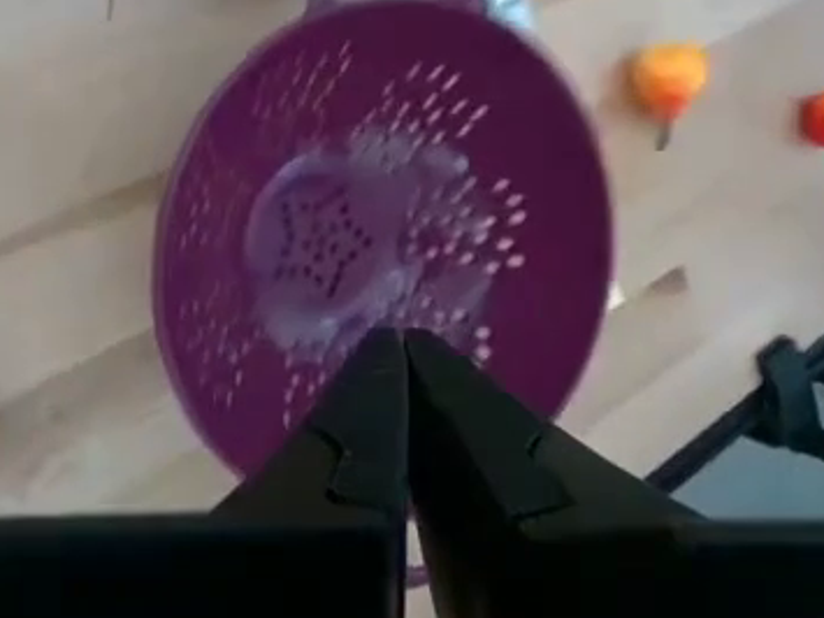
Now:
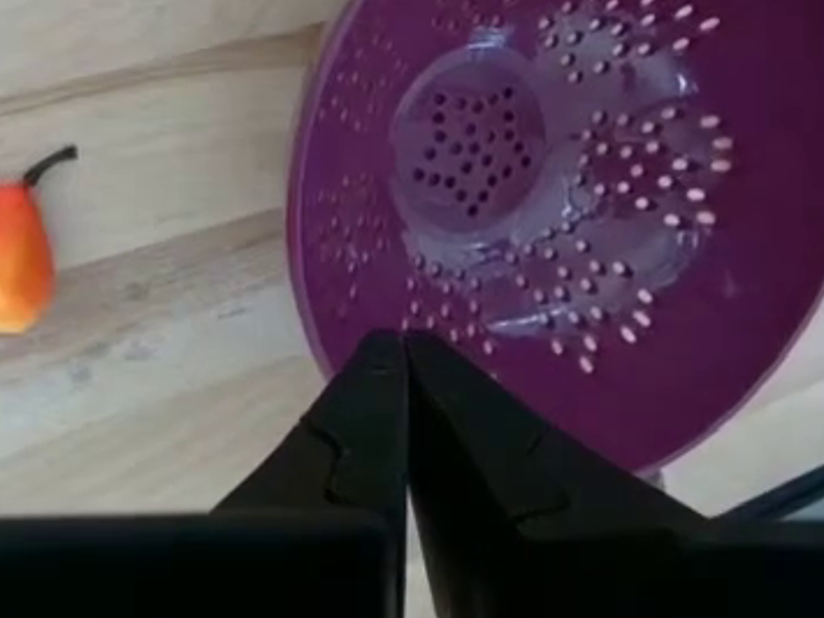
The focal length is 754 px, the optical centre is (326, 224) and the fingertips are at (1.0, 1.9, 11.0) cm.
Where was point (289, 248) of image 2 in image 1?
[164, 360]
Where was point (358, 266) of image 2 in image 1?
[240, 356]
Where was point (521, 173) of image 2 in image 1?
[365, 252]
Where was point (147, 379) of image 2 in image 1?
[77, 489]
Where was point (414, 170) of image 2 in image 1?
[274, 268]
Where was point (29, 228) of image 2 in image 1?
out of view
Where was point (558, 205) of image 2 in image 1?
[400, 273]
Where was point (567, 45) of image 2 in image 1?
[378, 145]
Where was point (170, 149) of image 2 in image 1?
[65, 291]
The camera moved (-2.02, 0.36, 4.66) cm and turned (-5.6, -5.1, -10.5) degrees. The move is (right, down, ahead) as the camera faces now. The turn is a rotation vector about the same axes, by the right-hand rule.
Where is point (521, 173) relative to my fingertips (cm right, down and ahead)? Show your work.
In image 1: (365, 252)
Lens distortion: small
Corrected for the turn = (365, 252) rotated by (5.6, 5.1, 10.5) degrees = (433, 191)
Disparity in x = 433 − 521 = -88 px
Pixels from centre = 433 − 326 = 107 px
Depth = (focal length × move right − pixels from centre × move ahead) ÷ disparity = (754 × (-2.02) − 107 × 4.66) ÷ (-88) = (-1523.08 − 498.62) ÷ (-88) = -2021.7 ÷ (-88) = 23.0 cm
Right of the camera = (x − centre x) × depth ÷ focal length = (521 − 326) × 23.0 ÷ 754 = 5.9 cm
Down from the camera = (y − centre y) × depth ÷ focal length = (173 − 224) × 23.0 ÷ 754 = -1.6 cm
From the fingertips = (right, down, depth) − fingertips = (5.9, -1.6, 23.0) − (1.0, 1.9, 11.0) = (4.9, -3.5, 12.0) cm
Between the fingers? no
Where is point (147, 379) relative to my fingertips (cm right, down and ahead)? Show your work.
In image 1: (77, 489)
Lens distortion: small
Corrected for the turn = (77, 489) rotated by (5.6, 5.1, 10.5) degrees = (120, 363)
Disparity in x = 120 − 147 = -27 px
Pixels from centre = 120 − 326 = -206 px
Depth = (focal length × move right − pixels from centre × move ahead) ÷ disparity = (754 × (-2.02) − (-206) × 4.66) ÷ (-27) = (-1523.08 − (-959.96)) ÷ (-27) = -563.12 ÷ (-27) = 20.9 cm
Right of the camera = (x − centre x) × depth ÷ focal length = (147 − 326) × 20.9 ÷ 754 = -5.0 cm
Down from the camera = (y − centre y) × depth ÷ focal length = (379 − 224) × 20.9 ÷ 754 = 4.3 cm
From the fingertips = (right, down, depth) − fingertips = (-5.0, 4.3, 20.9) − (1.0, 1.9, 11.0) = (-6.0, 2.4, 9.9) cm
Between the fingers? no
